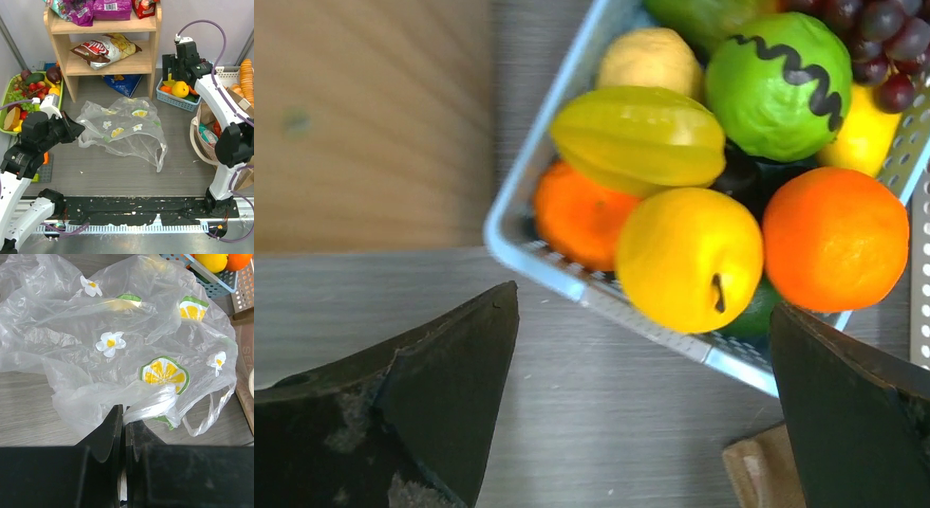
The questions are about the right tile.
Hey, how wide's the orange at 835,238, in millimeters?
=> Approximately 69 mm
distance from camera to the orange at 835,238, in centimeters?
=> Approximately 21.9 cm
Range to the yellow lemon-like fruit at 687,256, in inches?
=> Approximately 8.7 in
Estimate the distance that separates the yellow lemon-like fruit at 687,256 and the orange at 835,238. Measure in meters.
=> Approximately 0.072 m
